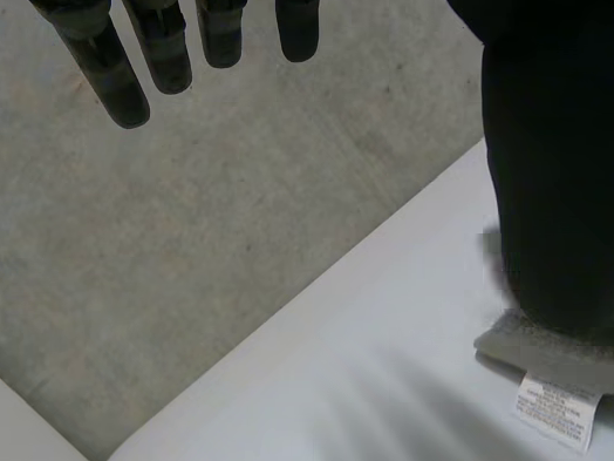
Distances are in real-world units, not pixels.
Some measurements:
The direct distance between point x=282, y=201 and point x=258, y=83 works out to 16.8 cm.
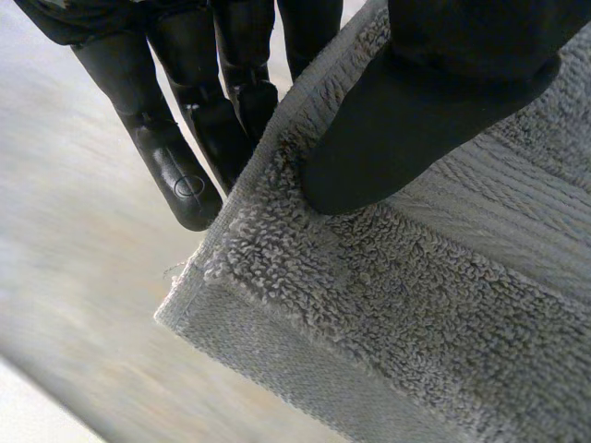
The direct distance between point x=151, y=199 and point x=122, y=295 works out to 16.0 cm.
